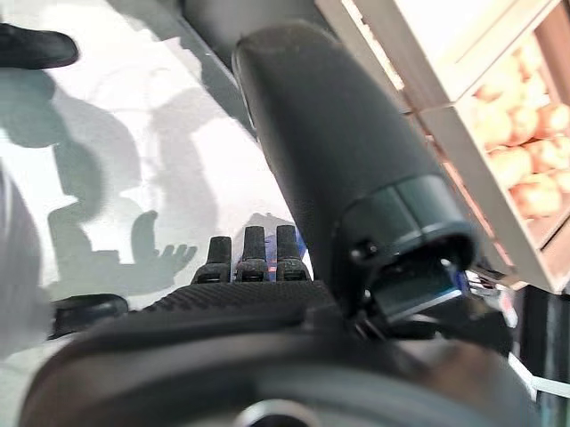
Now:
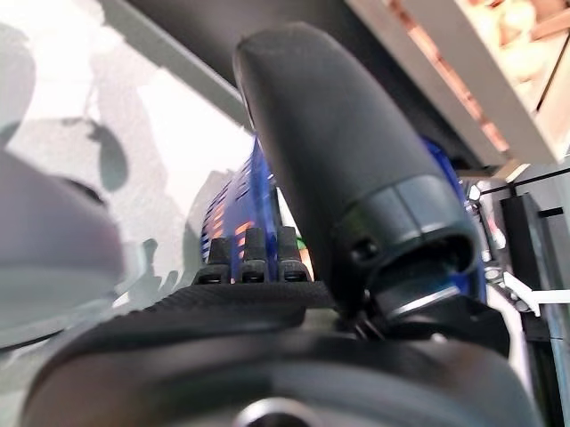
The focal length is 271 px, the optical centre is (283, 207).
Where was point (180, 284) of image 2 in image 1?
hidden
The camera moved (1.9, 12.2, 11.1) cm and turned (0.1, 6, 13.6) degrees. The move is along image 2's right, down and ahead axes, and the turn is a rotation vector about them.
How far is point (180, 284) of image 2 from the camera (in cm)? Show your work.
Same point in image 1: hidden, so can't triangulate
Estimated depth ≈ 50.8 cm
